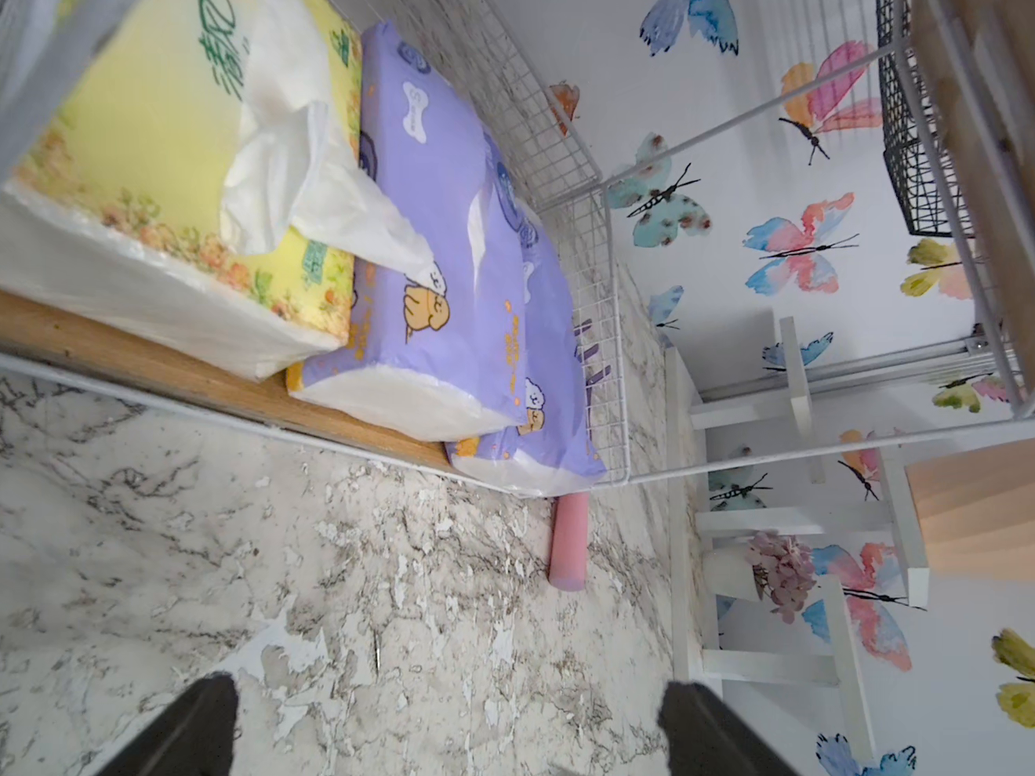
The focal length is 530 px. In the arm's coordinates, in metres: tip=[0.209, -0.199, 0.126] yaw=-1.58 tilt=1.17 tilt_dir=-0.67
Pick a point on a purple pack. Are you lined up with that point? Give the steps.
Purple pack: pixel (428, 376)
Spot straight below the gripper: (130, 667)
Error right in the picture ≈ 0.049 m
Error up in the picture ≈ 0.086 m
Picture right, in the arm's axes = (cos(yaw), sin(yaw)) = (cos(-1.58), sin(-1.58)) = (-0.009, -1.000)
Picture up, in the arm's axes = (-sin(yaw), cos(yaw)) = (1.000, -0.009)
Move = error right · picture right + error up · picture up = 0.049 · (-0.009, -1.000) + 0.086 · (1.000, -0.009) = (0.086, -0.050) m
Goal = tip + move = (0.209, -0.199) + (0.086, -0.050) = (0.295, -0.249) m
Length of the move = √(0.086² + (-0.050)²) = 0.099 m
Lined up (within 0.02 m)? 0.099 ≥ 0.02, so no
